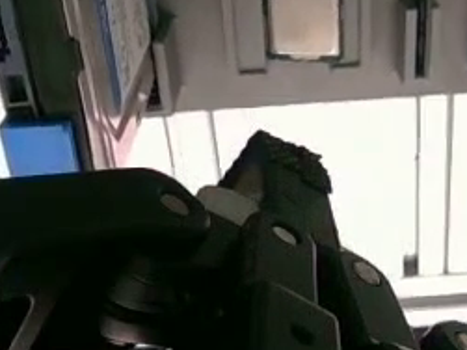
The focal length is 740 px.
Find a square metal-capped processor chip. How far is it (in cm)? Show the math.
Position in the image: (302, 8)
Opposite edges: (266, 20), (341, 20)
Size in pixels = 341 - 266 = 75 px
Actual size ≈ 3.3 cm
Depth = focal length * actual size / size in pixels = 740 * 3.3 / 75 = 32.6 cm
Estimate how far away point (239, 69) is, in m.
0.343
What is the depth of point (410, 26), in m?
0.316
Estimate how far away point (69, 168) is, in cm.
20.9
